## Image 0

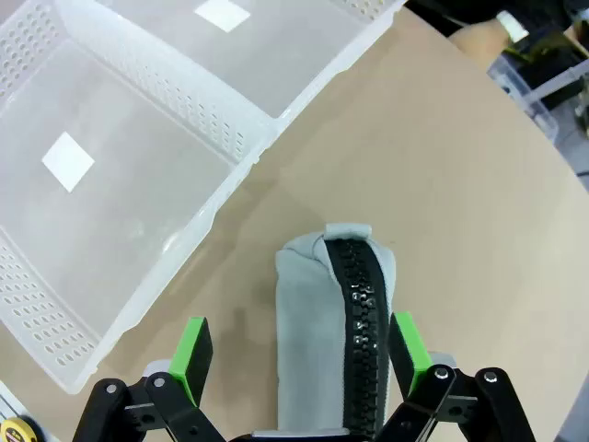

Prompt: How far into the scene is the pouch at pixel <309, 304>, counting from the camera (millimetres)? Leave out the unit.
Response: 226

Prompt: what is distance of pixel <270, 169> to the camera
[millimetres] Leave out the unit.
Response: 274

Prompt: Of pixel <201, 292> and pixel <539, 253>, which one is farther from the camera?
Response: pixel <539, 253>

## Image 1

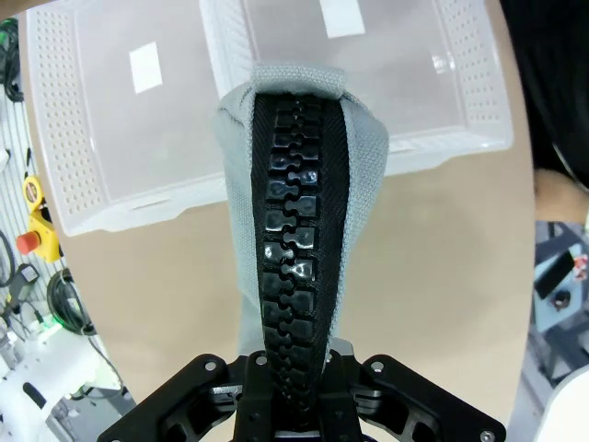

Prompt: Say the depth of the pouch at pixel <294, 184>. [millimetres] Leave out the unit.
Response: 83

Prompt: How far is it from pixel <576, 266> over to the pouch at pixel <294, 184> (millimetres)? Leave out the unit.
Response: 1085

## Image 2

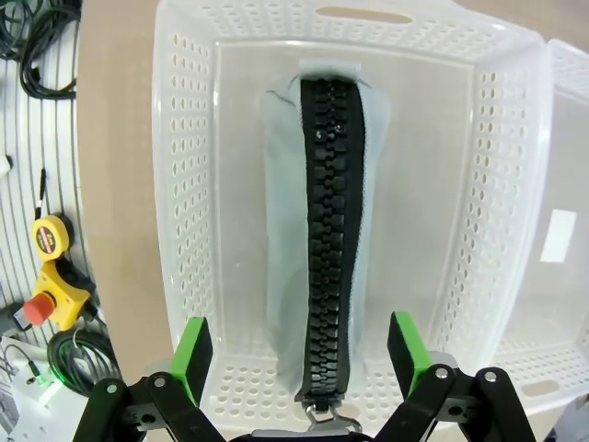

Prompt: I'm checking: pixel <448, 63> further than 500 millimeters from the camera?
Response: No.

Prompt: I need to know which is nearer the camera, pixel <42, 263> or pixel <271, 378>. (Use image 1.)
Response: pixel <271, 378>

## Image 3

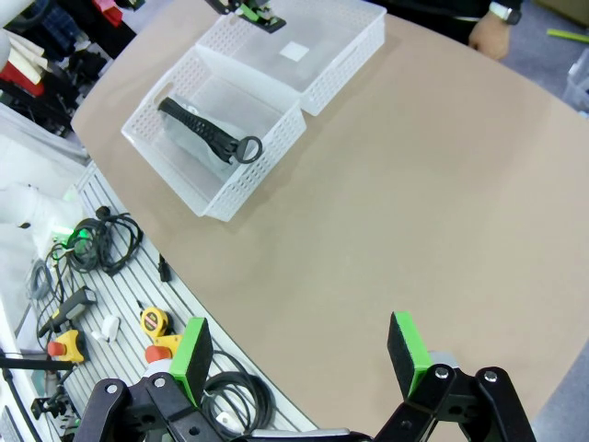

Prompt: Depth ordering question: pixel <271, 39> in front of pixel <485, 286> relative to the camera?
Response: No.

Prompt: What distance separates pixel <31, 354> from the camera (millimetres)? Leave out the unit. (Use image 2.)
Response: 459

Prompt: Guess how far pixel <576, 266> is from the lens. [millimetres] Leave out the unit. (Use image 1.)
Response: 747

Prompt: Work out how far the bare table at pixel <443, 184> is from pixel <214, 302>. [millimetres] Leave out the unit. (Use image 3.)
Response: 364

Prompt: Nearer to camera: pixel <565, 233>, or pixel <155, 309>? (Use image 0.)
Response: pixel <155, 309>

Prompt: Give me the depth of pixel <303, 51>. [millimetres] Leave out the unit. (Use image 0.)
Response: 295

